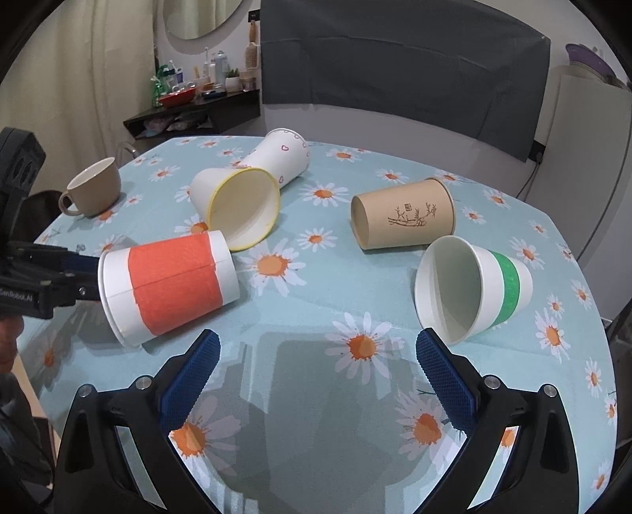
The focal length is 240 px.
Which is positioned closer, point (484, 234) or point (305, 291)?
point (305, 291)

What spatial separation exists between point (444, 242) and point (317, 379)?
12.7 centimetres

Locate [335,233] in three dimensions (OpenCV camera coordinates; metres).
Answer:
(0.021, -0.030, 0.247)

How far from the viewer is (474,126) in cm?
66.7

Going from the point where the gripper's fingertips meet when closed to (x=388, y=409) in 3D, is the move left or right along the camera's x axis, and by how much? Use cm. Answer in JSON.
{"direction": "right", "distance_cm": 4.6}

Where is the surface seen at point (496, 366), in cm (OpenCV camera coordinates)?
(14.7, 8.4, 14.3)

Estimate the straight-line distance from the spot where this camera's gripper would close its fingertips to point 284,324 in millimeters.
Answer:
49

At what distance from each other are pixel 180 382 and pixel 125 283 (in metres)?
0.082

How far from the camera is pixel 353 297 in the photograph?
192mm

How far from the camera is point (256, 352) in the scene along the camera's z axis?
155mm

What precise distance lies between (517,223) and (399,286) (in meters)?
0.299

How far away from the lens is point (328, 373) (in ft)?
0.484

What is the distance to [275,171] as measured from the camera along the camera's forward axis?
25.9cm

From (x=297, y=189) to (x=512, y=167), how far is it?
96.2 centimetres

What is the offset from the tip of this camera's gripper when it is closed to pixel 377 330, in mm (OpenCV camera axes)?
(45, 13, 42)

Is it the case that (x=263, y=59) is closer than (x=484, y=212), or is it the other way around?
(x=484, y=212)

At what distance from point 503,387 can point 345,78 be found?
1.009m

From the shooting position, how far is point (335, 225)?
25.8 centimetres

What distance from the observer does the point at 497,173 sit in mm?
742

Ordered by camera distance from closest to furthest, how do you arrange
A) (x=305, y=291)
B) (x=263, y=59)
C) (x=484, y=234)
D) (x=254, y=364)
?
(x=254, y=364), (x=305, y=291), (x=484, y=234), (x=263, y=59)

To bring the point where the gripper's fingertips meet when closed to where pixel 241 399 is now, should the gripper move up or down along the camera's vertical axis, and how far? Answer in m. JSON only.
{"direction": "down", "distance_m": 0.049}

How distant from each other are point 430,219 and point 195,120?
104.2 centimetres

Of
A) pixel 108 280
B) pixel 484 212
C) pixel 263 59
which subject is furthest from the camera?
pixel 263 59

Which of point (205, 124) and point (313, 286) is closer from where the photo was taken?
point (313, 286)

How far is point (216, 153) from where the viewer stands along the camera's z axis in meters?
0.419

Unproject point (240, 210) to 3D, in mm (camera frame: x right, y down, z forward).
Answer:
(-69, -49, 215)

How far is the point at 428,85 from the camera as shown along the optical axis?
63.8 centimetres
